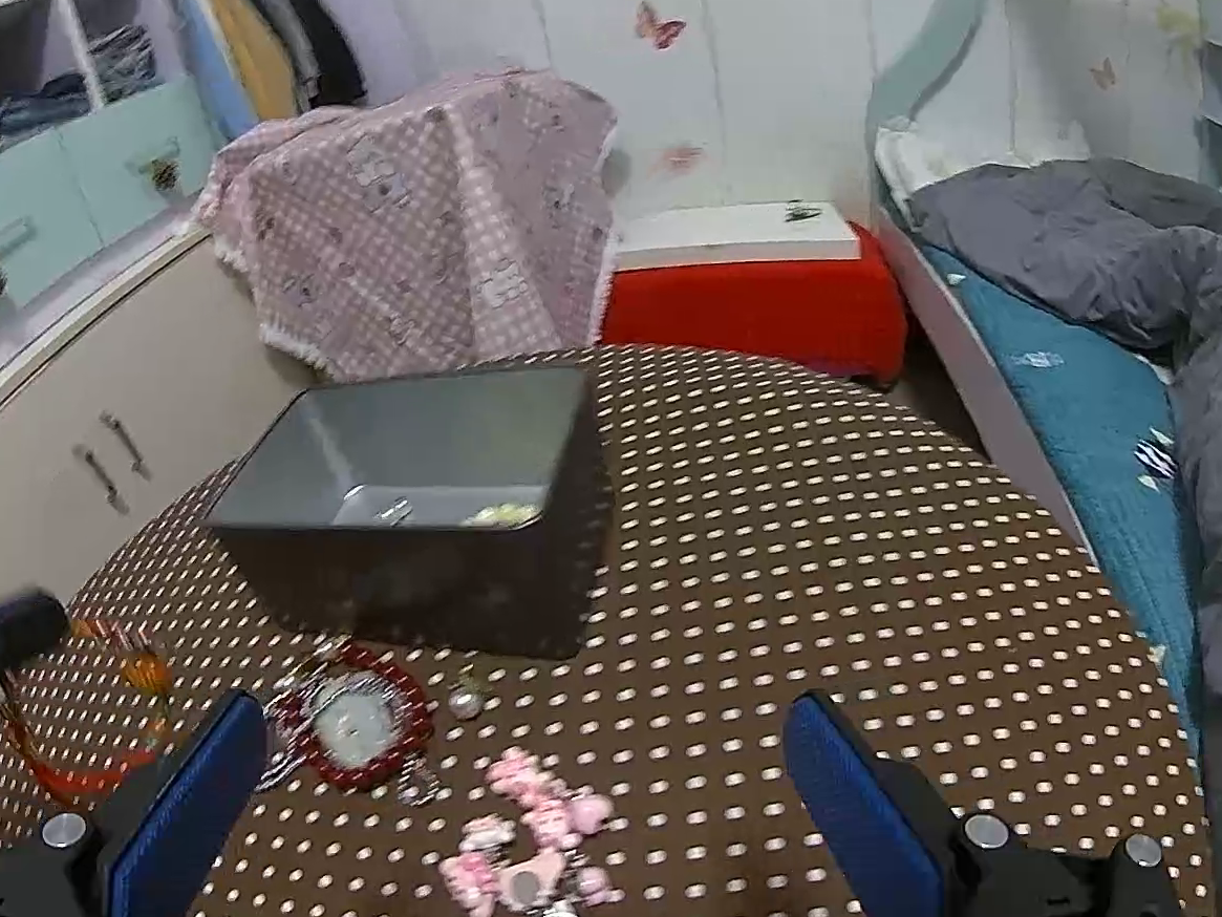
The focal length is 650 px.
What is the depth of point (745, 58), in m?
1.184
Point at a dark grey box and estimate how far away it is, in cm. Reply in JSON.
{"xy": [387, 463], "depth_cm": 31.5}
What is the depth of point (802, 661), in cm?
20.6
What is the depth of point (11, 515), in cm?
62.7
